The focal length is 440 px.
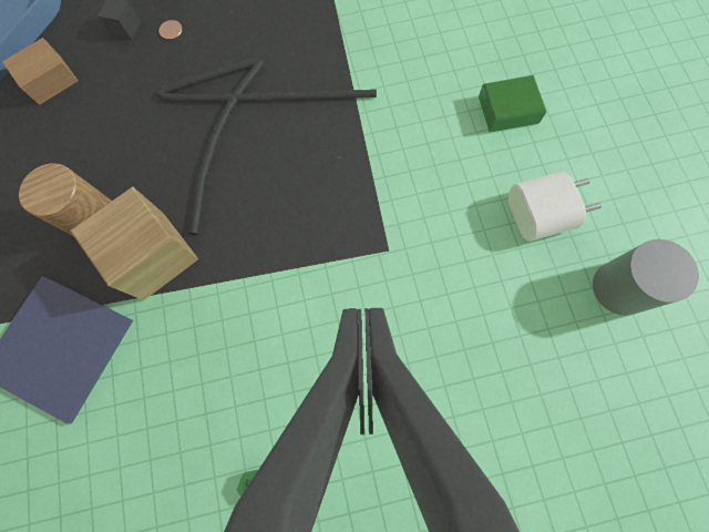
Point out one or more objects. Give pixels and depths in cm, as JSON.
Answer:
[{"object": "block", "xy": [133, 245], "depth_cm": 26.4}, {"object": "tile", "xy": [59, 348], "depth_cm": 28.9}, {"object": "cylinder", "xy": [646, 278], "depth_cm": 24.9}, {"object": "plug", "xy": [548, 205], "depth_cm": 28.4}, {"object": "coin", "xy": [171, 30], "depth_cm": 36.2}]

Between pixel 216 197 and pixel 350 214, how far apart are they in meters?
0.10

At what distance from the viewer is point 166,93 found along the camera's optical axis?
13.40 inches

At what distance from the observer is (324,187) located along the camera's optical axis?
1.051 feet

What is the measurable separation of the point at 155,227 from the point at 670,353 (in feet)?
1.09

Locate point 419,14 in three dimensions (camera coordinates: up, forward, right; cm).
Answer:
(20.7, 36.1, 5.3)

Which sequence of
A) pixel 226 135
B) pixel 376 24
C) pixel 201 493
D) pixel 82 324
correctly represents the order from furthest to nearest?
pixel 376 24 > pixel 226 135 > pixel 82 324 > pixel 201 493

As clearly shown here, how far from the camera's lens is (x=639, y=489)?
0.26 m

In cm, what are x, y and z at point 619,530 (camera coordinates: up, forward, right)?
(-15.3, 25.5, 15.4)

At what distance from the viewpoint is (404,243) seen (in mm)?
307

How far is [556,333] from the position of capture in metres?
0.29

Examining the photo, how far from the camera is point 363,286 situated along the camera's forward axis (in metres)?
0.30

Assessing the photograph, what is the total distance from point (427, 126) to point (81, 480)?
1.089ft

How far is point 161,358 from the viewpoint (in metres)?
0.29

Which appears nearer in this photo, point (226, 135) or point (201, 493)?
point (201, 493)

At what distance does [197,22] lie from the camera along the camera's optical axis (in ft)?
1.20

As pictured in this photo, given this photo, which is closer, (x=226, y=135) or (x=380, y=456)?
(x=380, y=456)

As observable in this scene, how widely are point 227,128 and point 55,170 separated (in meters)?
0.12
